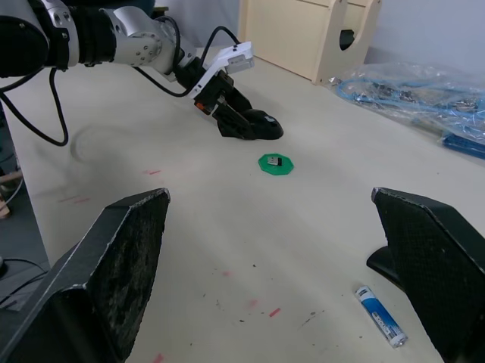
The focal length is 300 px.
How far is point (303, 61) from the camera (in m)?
0.736
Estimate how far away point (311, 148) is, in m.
0.455
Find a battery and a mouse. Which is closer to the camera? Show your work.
Battery: pixel (383, 319), depth ≈ 23.3 cm
Mouse: pixel (267, 128), depth ≈ 45.3 cm
Compare the depths: 23.3 < 45.3
Closer to the camera: battery
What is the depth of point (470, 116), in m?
0.506
